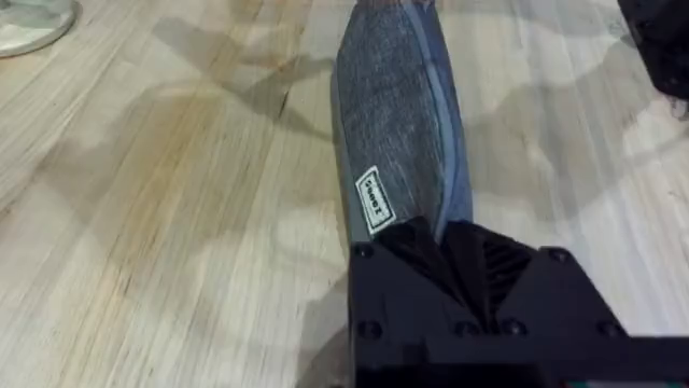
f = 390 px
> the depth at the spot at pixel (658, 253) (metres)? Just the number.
0.31
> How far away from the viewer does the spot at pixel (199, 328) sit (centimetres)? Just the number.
22
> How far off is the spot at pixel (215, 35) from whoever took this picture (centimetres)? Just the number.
34
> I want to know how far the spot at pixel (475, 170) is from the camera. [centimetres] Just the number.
32
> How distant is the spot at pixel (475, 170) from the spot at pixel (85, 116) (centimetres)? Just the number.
29
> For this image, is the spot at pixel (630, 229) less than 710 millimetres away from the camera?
Yes
